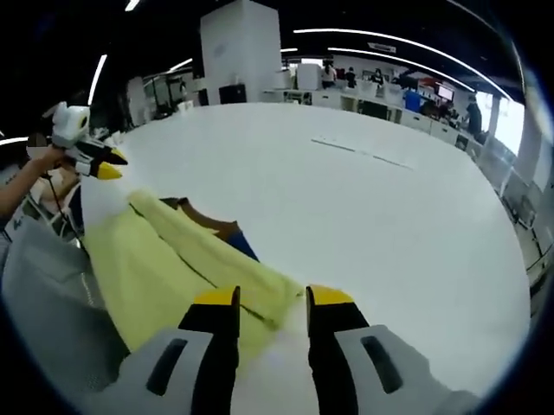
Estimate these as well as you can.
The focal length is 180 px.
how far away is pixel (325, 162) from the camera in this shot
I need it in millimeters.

about 376 mm

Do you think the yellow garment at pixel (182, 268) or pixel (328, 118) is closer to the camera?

the yellow garment at pixel (182, 268)

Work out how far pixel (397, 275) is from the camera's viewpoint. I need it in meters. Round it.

about 0.17 m

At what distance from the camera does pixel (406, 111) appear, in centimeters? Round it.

about 146 cm

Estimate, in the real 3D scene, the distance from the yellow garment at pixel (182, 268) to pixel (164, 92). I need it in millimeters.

about 6303 mm

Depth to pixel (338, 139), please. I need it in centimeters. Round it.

about 49 cm

